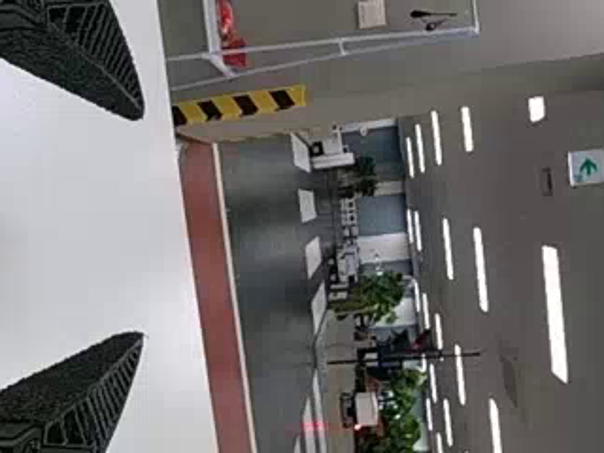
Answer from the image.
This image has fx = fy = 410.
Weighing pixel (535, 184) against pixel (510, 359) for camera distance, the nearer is pixel (535, 184).
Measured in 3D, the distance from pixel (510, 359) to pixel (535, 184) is 252 centimeters.
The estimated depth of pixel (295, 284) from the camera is 576 centimeters.
